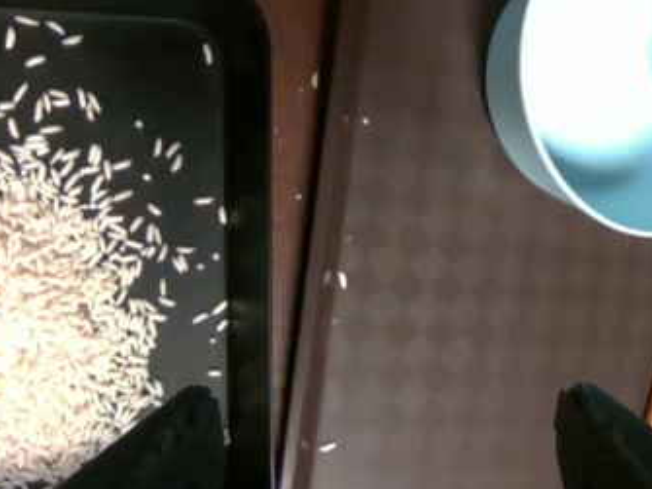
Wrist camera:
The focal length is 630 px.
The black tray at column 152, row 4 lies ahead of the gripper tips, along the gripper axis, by 14.6 centimetres.
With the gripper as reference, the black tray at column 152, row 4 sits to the left.
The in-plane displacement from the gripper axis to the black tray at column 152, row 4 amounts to 7.8 centimetres to the left and 3.6 centimetres up.
